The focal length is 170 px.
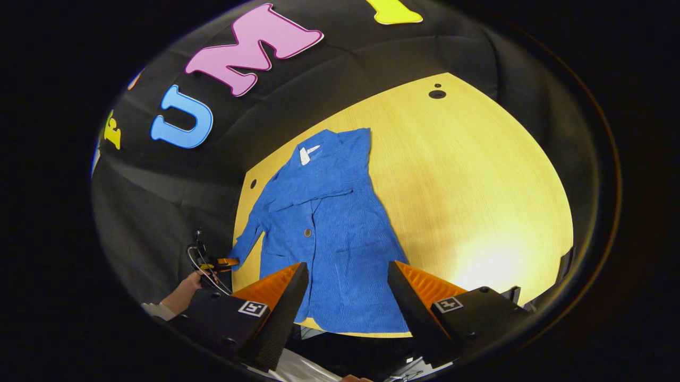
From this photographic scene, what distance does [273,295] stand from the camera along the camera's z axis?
0.278ft

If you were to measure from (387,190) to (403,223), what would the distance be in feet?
0.300

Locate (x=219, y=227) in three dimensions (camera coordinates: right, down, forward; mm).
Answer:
(-875, 268, 974)

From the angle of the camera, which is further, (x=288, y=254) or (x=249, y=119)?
(x=249, y=119)

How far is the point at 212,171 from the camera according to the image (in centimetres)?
75.2

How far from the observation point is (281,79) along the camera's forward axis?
15.61 inches

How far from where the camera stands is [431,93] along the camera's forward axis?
38.7cm

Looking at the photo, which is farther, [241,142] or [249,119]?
[241,142]

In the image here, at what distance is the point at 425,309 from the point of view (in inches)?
2.47

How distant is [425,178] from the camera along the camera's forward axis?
12.36 inches

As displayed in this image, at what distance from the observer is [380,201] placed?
355mm

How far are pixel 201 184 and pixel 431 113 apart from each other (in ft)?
3.787

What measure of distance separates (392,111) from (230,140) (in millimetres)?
676

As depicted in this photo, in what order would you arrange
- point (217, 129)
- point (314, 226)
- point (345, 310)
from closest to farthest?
1. point (345, 310)
2. point (314, 226)
3. point (217, 129)

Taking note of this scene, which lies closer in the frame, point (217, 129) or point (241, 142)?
point (217, 129)

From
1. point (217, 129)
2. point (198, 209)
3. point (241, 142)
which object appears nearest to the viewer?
point (217, 129)

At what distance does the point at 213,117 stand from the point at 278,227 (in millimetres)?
546

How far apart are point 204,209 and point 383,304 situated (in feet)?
3.775

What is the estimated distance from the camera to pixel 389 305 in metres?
0.237

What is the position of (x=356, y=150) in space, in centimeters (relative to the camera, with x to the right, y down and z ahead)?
(4.0, -13.4, 43.3)

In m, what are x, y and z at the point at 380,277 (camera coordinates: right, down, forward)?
(0.073, 0.173, 0.274)

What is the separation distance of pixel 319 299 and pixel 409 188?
0.345 meters

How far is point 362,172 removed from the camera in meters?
0.394
